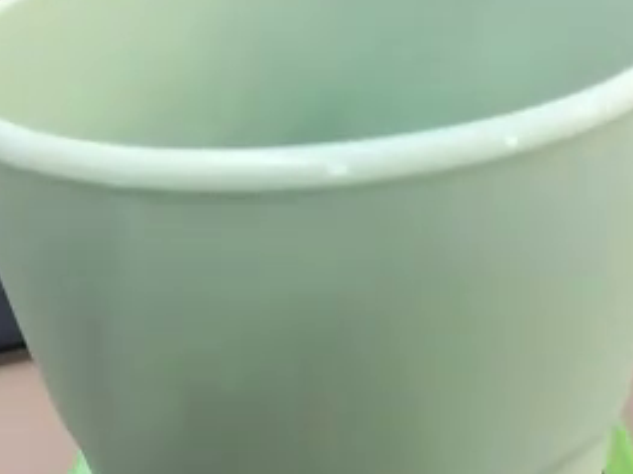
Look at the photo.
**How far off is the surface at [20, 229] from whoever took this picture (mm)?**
68 mm.

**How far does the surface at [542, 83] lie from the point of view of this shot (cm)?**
11 cm.

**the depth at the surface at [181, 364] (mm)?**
69 mm.

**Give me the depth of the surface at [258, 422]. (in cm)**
7 cm.

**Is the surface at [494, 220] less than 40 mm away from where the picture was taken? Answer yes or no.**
No.

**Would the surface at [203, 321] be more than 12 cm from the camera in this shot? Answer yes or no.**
No.

